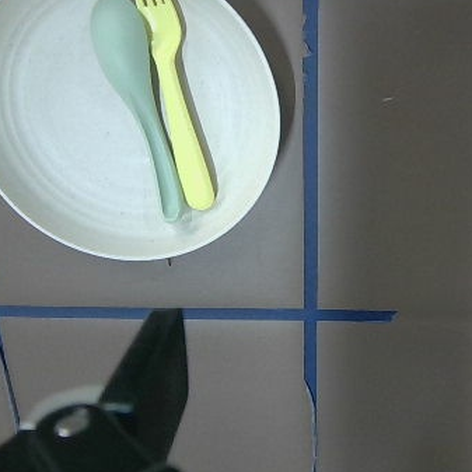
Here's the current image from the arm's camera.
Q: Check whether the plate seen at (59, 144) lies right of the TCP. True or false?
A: false
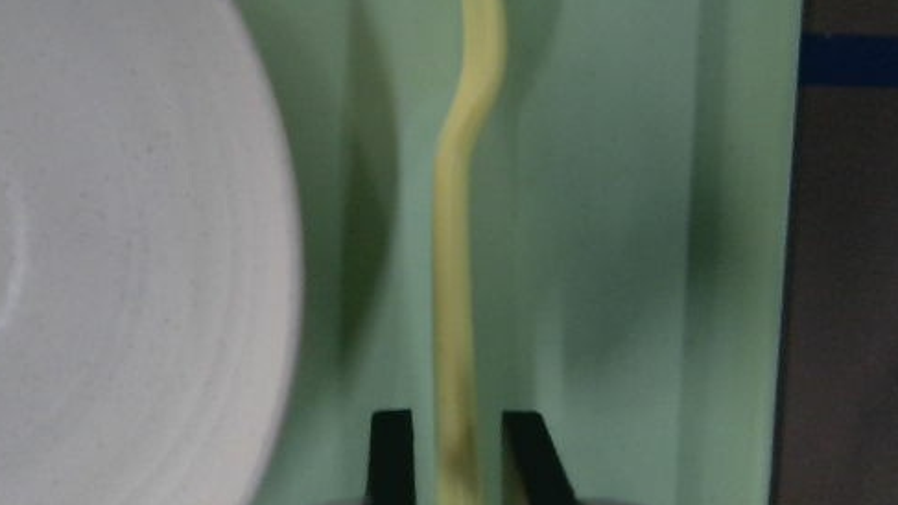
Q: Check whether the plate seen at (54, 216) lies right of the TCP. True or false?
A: false
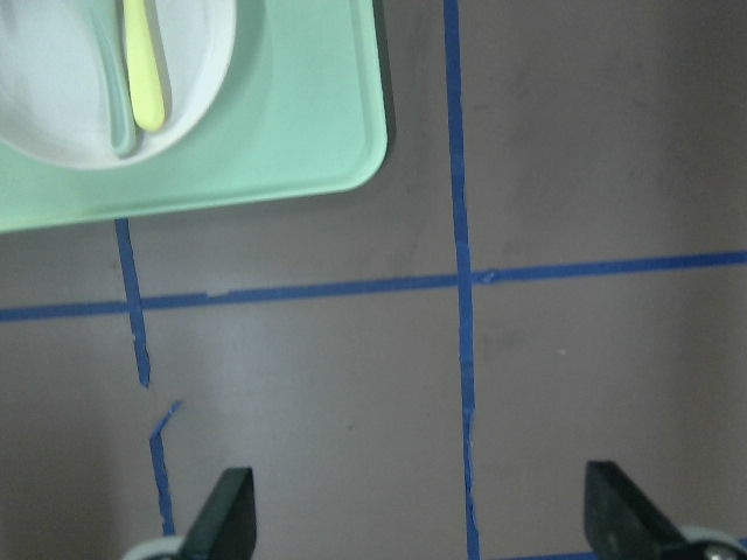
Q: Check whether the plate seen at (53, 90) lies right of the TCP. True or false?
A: false
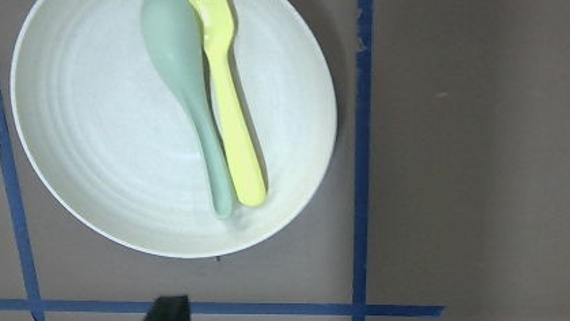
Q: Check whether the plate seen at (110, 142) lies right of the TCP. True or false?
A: false
